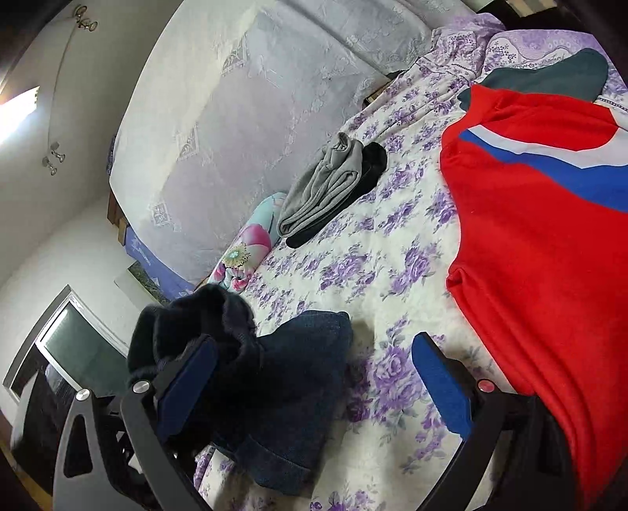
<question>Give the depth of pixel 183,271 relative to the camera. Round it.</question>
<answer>1.33m</answer>
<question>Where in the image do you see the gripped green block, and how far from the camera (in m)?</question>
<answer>not visible</answer>
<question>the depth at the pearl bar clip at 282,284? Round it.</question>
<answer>not in view</answer>
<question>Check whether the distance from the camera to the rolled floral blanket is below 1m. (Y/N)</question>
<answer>Y</answer>
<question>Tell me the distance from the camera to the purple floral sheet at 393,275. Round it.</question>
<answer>0.20m</answer>
